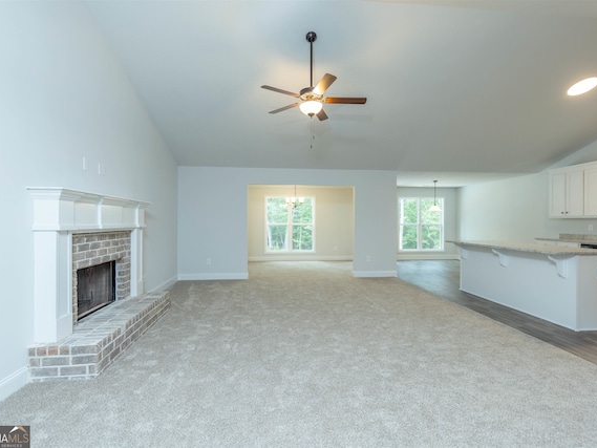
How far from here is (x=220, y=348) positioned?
9.12 ft

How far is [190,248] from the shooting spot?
6043mm

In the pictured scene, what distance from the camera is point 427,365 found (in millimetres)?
2437

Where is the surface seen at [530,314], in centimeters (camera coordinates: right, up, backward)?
(307, -119, -390)

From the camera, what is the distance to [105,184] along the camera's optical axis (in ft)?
10.7

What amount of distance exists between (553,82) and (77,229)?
235 inches

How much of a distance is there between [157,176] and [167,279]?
185cm

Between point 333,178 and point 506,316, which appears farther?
point 333,178

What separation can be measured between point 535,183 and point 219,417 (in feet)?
26.7

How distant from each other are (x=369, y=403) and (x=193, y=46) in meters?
3.90

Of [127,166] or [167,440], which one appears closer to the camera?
[167,440]

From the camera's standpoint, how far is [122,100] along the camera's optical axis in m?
3.60

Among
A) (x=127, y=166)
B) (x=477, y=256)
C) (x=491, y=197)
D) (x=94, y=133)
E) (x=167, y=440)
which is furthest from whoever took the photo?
(x=491, y=197)

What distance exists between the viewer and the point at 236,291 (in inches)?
202

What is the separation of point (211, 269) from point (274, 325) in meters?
3.10

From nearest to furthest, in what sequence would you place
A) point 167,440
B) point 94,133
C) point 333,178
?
point 167,440 → point 94,133 → point 333,178

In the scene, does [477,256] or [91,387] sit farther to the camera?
[477,256]

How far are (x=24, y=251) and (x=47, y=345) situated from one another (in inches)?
28.7

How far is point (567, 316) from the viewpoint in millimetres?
3428

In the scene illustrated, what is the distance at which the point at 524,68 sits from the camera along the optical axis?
3837 mm

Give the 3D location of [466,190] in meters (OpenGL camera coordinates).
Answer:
(5.34, 1.07, -9.39)

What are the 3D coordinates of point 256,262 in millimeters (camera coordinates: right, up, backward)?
(-1251, -1158, -8799)

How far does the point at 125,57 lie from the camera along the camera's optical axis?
348cm
